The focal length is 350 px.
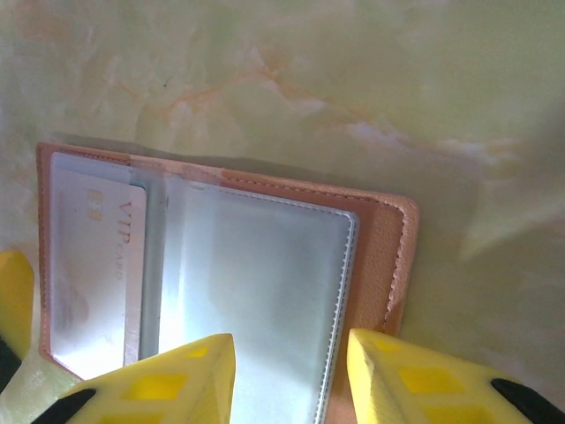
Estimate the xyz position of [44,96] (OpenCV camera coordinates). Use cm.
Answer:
(-11.0, -5.3, 15.6)

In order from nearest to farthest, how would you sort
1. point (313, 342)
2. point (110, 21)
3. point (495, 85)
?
1. point (495, 85)
2. point (313, 342)
3. point (110, 21)

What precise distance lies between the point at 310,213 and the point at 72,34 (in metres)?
0.130

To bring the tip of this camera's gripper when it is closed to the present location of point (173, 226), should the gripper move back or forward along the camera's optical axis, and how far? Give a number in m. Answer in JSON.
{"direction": "forward", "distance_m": 0.028}

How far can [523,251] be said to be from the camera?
0.254 ft

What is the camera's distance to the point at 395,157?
0.088 meters

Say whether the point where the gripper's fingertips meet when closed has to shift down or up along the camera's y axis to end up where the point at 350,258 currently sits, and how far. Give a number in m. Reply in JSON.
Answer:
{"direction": "up", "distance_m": 0.024}

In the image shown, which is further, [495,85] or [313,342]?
[313,342]

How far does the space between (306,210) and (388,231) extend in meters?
0.023

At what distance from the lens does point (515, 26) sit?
0.243 ft

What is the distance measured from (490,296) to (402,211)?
0.094 feet

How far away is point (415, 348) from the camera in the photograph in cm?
7.7

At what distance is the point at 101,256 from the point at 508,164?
142 millimetres

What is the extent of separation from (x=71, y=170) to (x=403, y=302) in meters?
0.136

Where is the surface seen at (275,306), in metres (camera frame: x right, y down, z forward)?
(-0.003, 0.029, 0.105)

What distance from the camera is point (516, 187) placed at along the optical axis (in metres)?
0.077

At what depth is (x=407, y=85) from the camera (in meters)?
0.085

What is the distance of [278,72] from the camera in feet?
0.332

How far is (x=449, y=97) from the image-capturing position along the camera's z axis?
0.266ft

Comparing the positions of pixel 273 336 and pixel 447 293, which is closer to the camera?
pixel 447 293

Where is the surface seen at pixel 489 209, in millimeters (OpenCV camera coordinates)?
(48, -1, 80)

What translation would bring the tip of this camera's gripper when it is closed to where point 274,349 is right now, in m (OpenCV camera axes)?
(-0.005, 0.006, 0.014)

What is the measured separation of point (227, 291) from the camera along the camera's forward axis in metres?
0.113

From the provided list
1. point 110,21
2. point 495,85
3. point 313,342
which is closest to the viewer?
point 495,85

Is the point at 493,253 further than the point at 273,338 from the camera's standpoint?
No

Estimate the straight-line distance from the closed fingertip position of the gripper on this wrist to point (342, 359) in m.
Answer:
0.017

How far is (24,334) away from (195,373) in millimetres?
96
